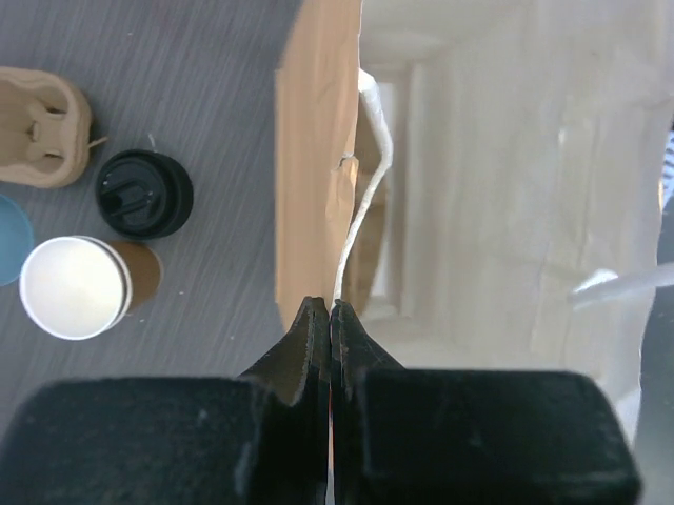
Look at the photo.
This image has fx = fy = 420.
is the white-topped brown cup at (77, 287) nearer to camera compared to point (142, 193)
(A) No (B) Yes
(B) Yes
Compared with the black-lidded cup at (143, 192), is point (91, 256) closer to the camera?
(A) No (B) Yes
(B) Yes
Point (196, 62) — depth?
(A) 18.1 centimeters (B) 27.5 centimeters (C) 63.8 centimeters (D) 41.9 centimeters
(D) 41.9 centimeters
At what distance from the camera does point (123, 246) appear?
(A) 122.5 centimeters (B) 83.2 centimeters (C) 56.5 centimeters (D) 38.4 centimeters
(D) 38.4 centimeters
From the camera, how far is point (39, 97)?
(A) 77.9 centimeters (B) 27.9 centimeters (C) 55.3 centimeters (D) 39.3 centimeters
(D) 39.3 centimeters
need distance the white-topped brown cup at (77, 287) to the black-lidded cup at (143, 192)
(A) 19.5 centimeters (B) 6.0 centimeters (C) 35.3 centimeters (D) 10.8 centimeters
(D) 10.8 centimeters
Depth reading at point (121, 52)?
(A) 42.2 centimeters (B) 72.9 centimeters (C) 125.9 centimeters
(A) 42.2 centimeters
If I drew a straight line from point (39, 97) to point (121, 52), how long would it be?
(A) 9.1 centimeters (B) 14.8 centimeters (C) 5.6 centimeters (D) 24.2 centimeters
(A) 9.1 centimeters
